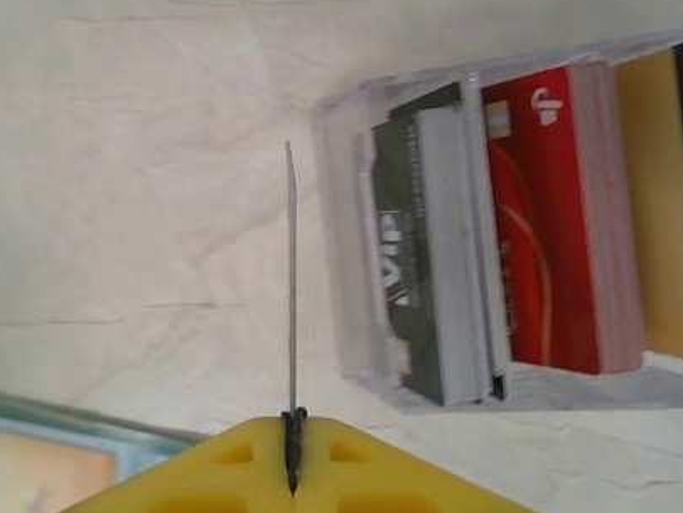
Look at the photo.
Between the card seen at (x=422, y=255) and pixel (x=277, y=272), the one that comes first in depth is the card seen at (x=422, y=255).
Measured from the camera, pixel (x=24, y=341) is 26 cm away.
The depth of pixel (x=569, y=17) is 24 cm.
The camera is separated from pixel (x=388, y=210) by 22 cm.
